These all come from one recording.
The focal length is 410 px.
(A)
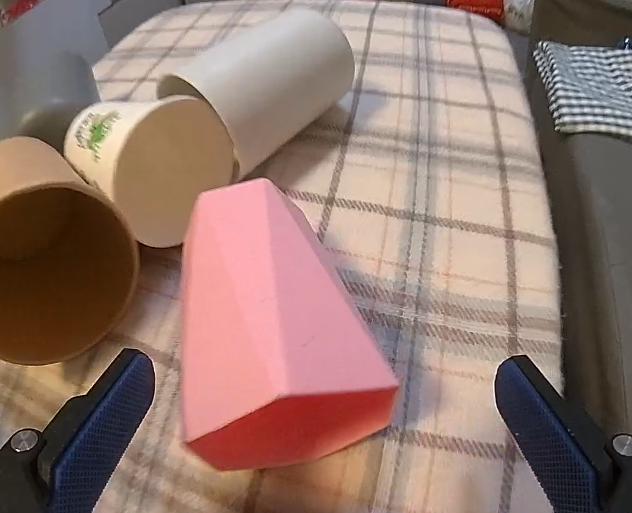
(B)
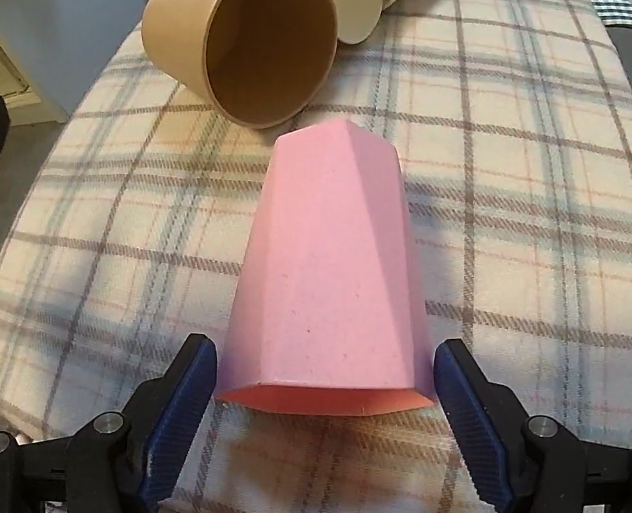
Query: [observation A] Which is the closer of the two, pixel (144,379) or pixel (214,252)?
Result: Closer: pixel (144,379)
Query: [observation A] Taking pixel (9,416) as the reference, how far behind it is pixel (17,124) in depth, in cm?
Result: Close to 3.7 centimetres.
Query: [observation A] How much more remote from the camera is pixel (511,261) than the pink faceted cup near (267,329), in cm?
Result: It's 7.5 centimetres deeper.
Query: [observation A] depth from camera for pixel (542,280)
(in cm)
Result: It's roughly 17.4 centimetres from the lens.
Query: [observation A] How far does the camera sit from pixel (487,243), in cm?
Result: 18.9 centimetres, roughly.
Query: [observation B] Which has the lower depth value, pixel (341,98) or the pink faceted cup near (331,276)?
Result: The nearer one is the pink faceted cup near (331,276).
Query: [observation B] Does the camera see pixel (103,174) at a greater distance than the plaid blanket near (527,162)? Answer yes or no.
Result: Yes
